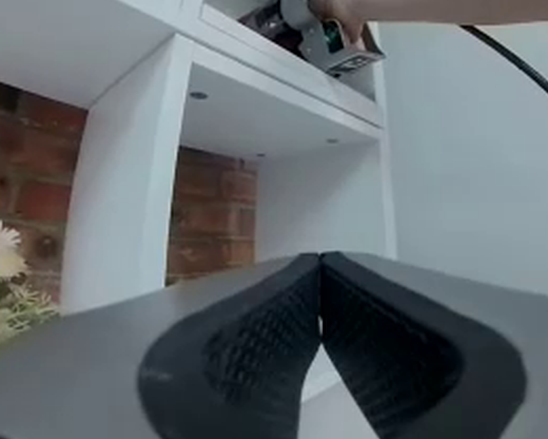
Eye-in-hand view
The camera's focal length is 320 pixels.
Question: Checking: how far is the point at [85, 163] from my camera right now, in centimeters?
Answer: The camera is 31.1cm from the point at [85, 163].

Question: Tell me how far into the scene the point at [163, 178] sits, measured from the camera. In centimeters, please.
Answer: About 18.5cm from the camera.

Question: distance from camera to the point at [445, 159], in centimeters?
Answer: The depth is 62.4cm.

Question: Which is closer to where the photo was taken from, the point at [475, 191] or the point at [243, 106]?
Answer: The closer one is the point at [243, 106].

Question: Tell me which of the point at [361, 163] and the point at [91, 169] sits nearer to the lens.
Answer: That would be the point at [91, 169].

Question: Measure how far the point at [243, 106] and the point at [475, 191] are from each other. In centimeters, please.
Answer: Roughly 53.8cm in a straight line.

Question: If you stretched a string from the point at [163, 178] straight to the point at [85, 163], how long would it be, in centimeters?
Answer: Around 18.3cm, point to point.

